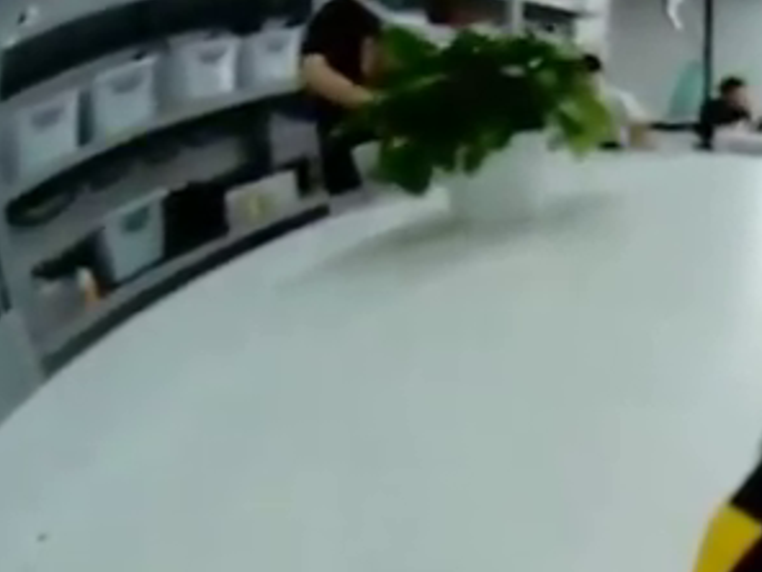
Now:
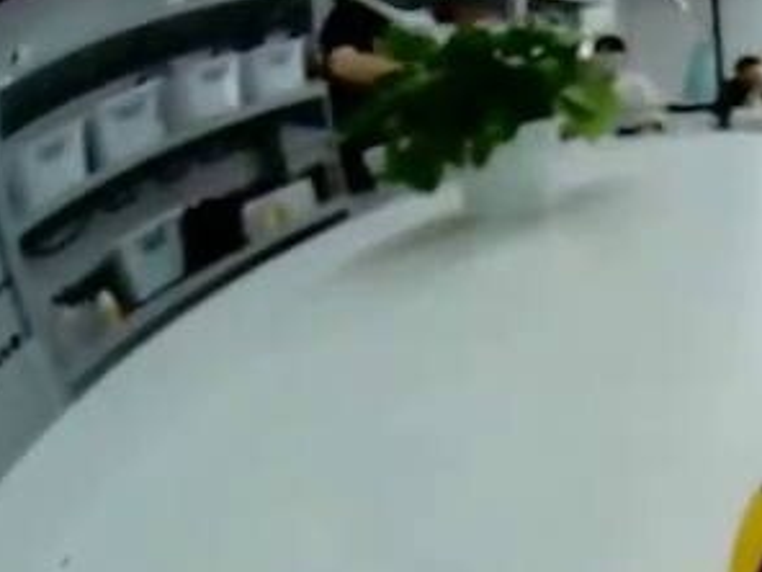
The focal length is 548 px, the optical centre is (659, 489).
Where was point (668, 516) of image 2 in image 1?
[650, 516]
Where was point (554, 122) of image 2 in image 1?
[545, 133]
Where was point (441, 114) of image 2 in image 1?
[432, 118]
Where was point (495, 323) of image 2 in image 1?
[482, 327]
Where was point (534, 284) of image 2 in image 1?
[520, 292]
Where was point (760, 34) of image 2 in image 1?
[749, 57]
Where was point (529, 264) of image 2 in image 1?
[514, 272]
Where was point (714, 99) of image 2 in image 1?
[698, 118]
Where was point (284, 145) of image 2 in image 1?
[271, 135]
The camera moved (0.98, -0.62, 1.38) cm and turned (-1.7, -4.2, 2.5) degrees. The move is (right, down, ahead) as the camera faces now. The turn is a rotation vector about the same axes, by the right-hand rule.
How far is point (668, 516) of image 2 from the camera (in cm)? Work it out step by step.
Same point in image 1: (650, 516)
Lens distortion: small
Without the rotation = (650, 516) rotated by (1.7, 4.2, -2.5) degrees = (691, 499)
Disparity in x = 691 - 668 = 23 px
Pixels from centre = 691 - 659 = 32 px
Depth = (focal length * move right - pixels from centre * move ahead) / disparity = (548 * 0.98 - 32 * 1.38) / 23 = (537.04 - 44.16) / 23 = 492.88 / 23 = 21.4 cm
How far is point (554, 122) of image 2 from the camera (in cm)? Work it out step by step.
Same point in image 1: (545, 133)
Lens distortion: too large to triangulate
Depth: about 58.2 cm
